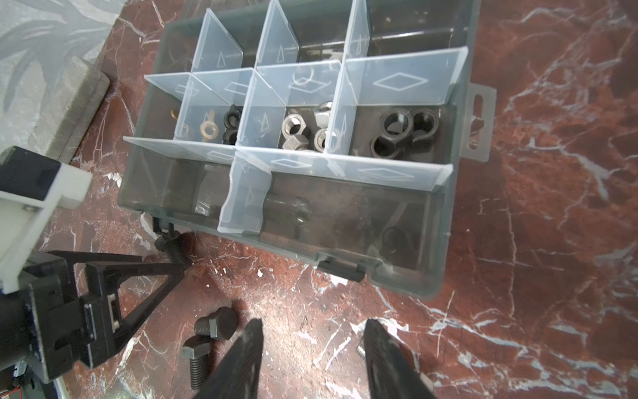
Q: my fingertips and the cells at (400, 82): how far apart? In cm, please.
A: Around 16.0cm to the cells at (400, 82).
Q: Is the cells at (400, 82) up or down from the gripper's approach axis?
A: You'd move up.
